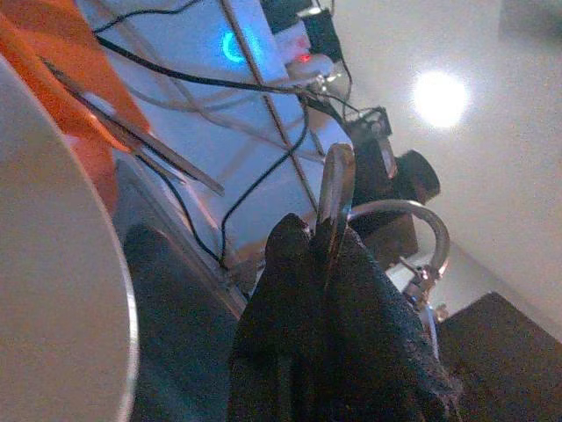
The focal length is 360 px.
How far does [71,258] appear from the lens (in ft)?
0.384

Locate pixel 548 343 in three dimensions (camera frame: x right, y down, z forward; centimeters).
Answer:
(43.1, 21.3, 56.0)

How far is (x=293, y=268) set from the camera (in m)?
0.073

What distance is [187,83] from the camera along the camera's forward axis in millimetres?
433

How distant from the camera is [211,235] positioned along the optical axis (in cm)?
55.6

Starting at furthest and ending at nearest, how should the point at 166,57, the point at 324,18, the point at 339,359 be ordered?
the point at 324,18, the point at 166,57, the point at 339,359

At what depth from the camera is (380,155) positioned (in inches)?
27.62

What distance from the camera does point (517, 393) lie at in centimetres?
53.1

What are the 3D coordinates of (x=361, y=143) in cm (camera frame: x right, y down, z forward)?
(15.6, -12.8, 68.1)

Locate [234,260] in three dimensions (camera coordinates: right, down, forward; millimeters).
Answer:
(-74, 82, 581)

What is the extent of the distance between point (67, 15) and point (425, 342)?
0.361m

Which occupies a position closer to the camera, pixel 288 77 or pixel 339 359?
pixel 339 359

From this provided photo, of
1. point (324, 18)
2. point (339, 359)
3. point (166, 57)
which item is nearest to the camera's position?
point (339, 359)

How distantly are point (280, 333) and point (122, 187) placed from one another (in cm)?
33.8

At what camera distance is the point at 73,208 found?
0.121 m

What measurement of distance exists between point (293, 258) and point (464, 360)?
25.42 inches

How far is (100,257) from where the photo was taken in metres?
0.119

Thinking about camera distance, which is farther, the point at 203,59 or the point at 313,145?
the point at 313,145

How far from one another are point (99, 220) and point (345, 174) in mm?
91

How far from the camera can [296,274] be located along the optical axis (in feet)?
0.234

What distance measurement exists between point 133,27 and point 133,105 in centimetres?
12.0

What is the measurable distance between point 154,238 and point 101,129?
0.230 m

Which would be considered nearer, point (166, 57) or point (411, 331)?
point (411, 331)
